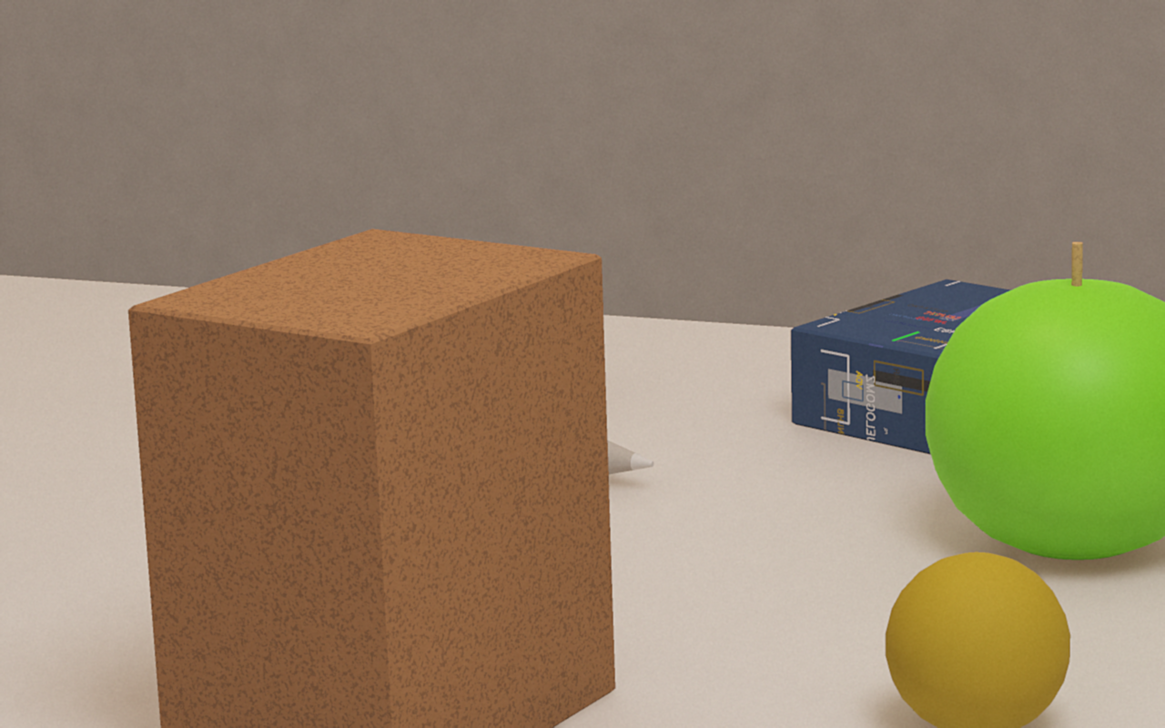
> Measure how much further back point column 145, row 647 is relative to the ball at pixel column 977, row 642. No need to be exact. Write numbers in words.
three inches
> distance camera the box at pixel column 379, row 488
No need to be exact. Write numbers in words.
twenty inches
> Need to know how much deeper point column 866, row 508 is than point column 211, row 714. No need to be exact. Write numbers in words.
six inches
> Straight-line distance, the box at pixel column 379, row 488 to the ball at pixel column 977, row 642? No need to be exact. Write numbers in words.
five inches
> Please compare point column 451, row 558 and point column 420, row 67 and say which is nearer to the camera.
point column 451, row 558
